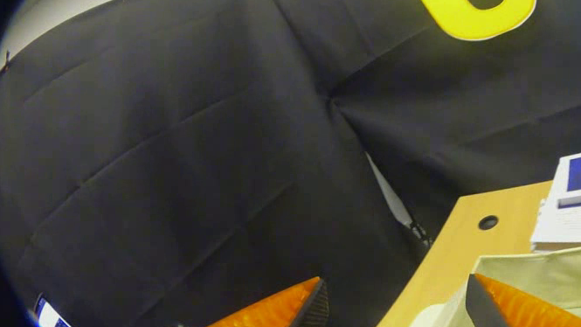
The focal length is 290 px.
Query: Judge whether the spot at (517, 121) lies more than 140 centimetres away from the camera. (Y/N)
Result: N.
Query: Please tell me whether the spot at (335, 5) or the point at (554, 272) is farther from the camera.
Result: The spot at (335, 5).
Query: Need to know if the spot at (407, 143) is further from the camera than the spot at (364, 17). (Y/N)
Result: Y.
Query: What's the z-distance of the spot at (403, 271) from the camera?
Result: 94.1 centimetres.
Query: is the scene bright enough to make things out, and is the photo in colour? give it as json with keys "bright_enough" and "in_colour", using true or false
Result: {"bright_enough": true, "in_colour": true}
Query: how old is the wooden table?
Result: can't tell from the photo
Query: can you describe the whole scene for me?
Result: a large black cloth hangs across most of the view, with part of a bright yellow shape at the top. on the right there's a light wooden surface with a round dark hole, a white and blue object and some cream-coloured material. two orange gripper fingertips poke in along the bottom edge.
